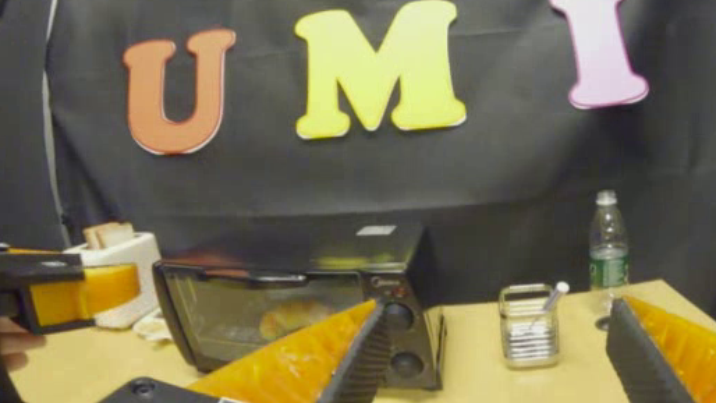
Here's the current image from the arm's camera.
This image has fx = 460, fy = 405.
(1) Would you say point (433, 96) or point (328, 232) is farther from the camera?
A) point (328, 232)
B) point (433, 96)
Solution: B
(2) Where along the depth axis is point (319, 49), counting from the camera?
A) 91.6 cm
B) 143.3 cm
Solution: A
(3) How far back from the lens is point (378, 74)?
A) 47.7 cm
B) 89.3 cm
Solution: B
